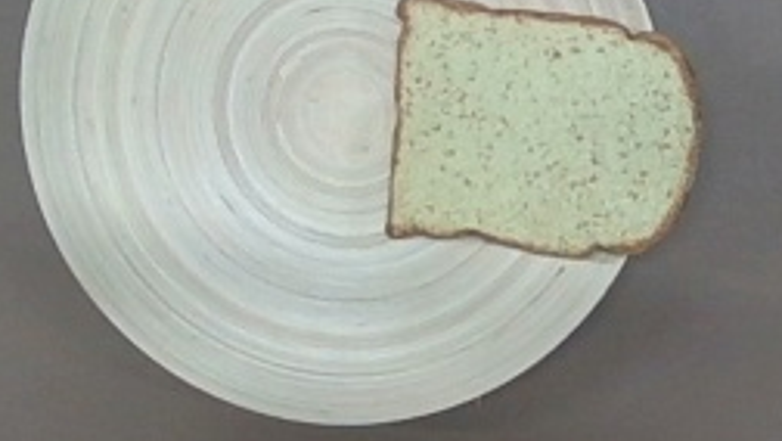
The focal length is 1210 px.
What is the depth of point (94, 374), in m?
0.622
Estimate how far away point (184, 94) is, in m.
0.581
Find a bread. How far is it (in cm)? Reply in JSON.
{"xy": [547, 138], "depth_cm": 54.8}
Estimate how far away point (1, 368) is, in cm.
62.2
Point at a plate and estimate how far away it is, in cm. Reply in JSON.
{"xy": [209, 23], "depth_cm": 57.5}
